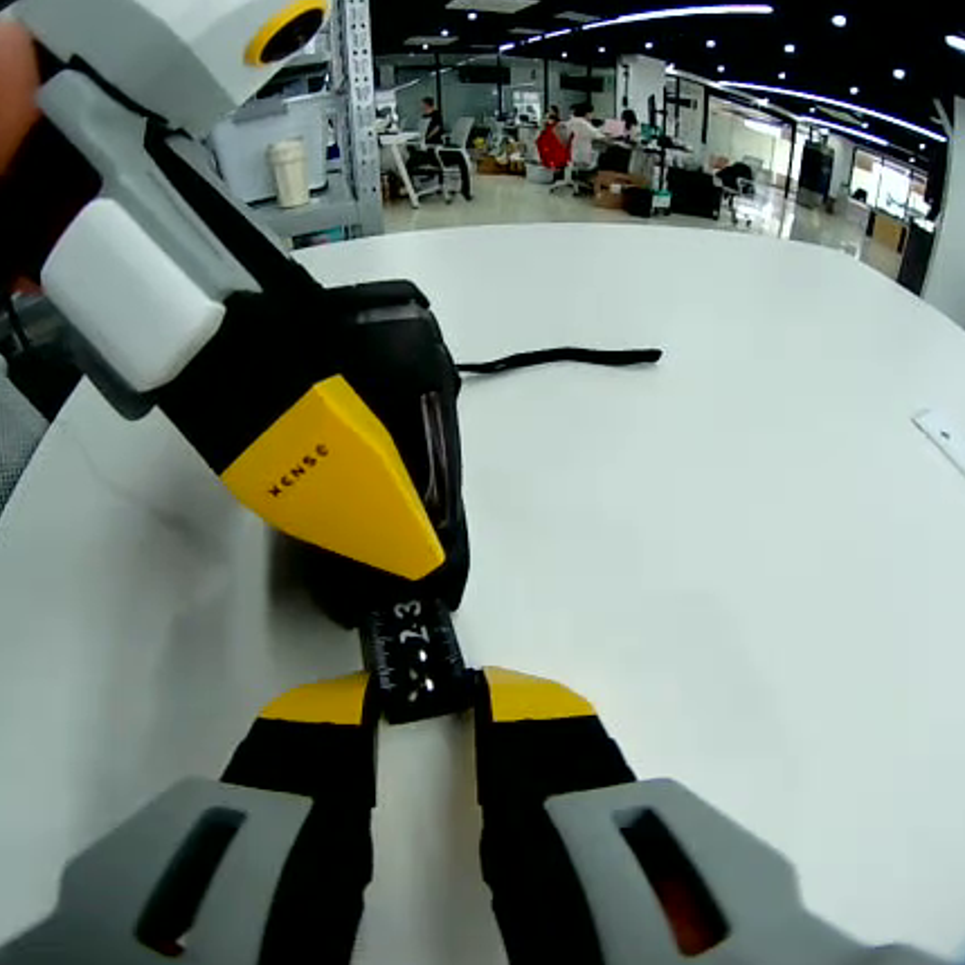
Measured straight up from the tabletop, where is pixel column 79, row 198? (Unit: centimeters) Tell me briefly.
Its height is 13.3 cm.

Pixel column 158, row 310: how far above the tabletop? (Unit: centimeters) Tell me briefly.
It's 10.9 cm up.

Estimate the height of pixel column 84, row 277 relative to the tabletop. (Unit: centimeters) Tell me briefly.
It's 11.9 cm up.

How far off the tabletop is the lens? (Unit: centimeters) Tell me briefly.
The camera is at 13.3 cm.

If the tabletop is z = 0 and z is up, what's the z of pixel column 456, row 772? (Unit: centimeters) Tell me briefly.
It's 0.0 cm up.

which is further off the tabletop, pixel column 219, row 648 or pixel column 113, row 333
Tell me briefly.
Pixel column 113, row 333 is higher.

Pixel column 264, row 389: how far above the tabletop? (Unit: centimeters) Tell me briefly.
Its height is 9.1 cm.

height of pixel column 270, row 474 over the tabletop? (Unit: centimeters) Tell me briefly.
Its height is 7.7 cm.

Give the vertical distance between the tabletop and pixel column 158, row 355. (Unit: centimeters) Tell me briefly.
Its height is 10.2 cm.

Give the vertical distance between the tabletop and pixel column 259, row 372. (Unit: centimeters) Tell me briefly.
Its height is 9.4 cm.

